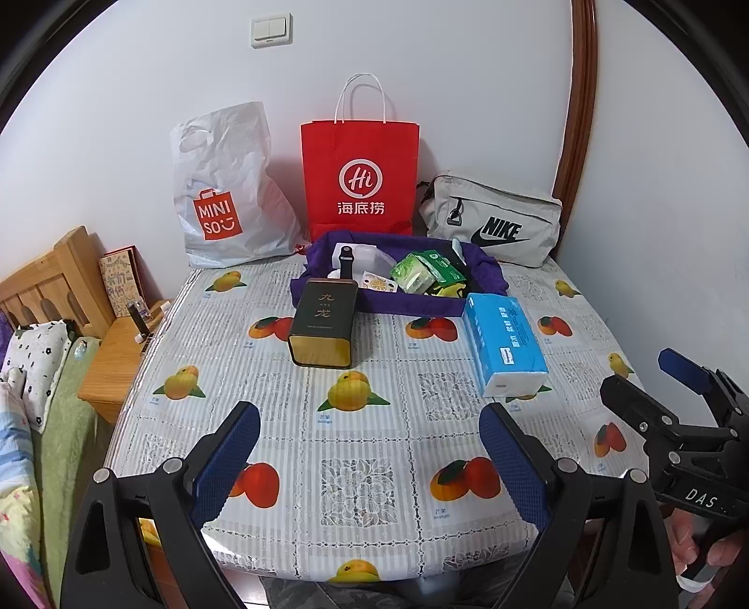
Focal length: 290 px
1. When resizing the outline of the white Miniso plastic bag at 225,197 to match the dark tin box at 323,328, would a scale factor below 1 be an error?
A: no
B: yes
A
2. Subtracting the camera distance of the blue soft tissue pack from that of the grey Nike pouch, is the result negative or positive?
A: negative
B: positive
B
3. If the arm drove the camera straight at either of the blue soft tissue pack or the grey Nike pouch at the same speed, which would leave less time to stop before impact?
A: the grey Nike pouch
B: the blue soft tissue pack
B
